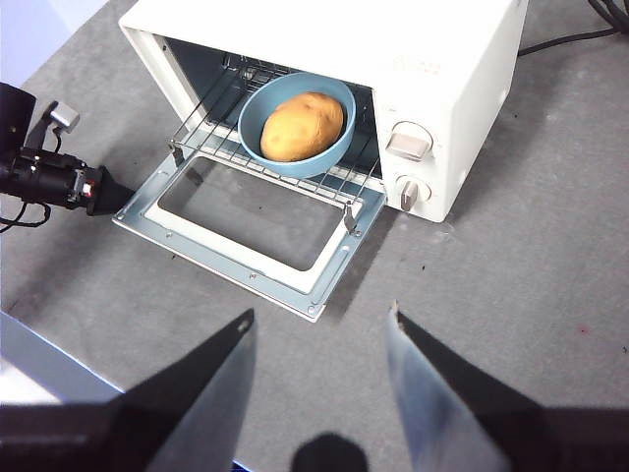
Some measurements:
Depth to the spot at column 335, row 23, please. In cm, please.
39.0 cm
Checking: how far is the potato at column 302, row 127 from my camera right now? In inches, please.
16.6 in
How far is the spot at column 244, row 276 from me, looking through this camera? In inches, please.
18.6 in
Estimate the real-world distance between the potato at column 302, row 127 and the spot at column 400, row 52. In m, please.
0.114 m
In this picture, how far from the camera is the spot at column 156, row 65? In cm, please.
50.4 cm
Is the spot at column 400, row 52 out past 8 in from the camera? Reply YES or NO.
YES
